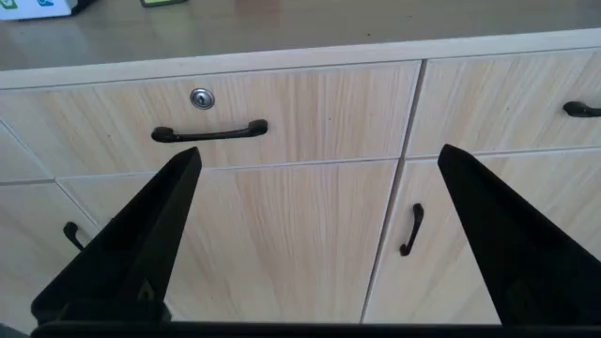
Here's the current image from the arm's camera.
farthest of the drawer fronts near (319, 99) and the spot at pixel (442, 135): The spot at pixel (442, 135)
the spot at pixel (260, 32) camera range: 12.1 inches
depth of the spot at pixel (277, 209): 17.7 inches
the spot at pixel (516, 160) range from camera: 15.8 inches
